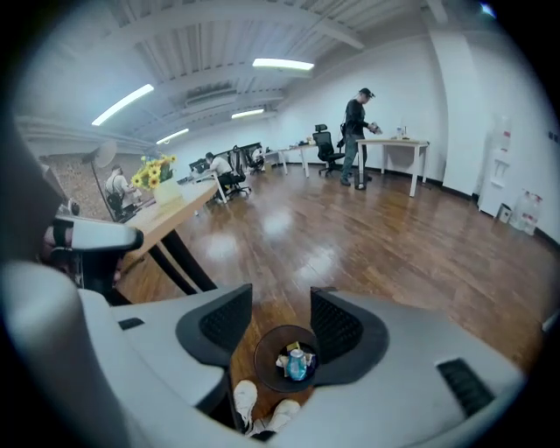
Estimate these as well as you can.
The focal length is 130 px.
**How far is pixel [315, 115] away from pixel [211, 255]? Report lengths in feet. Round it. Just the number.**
14

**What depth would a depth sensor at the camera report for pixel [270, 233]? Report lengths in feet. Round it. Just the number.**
5

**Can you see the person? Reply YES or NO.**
YES

